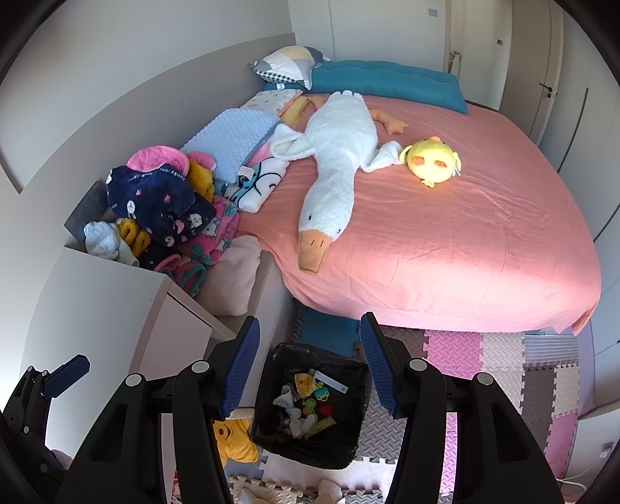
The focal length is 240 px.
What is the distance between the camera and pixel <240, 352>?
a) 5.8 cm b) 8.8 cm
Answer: b) 8.8 cm
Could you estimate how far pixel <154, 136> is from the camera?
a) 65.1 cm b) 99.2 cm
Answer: a) 65.1 cm
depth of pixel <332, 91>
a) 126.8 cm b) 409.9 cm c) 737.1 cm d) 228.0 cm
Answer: a) 126.8 cm
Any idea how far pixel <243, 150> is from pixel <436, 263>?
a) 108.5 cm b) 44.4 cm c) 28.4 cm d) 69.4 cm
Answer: d) 69.4 cm
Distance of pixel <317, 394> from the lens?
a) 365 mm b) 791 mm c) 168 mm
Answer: b) 791 mm
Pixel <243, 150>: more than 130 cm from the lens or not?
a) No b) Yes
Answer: a) No
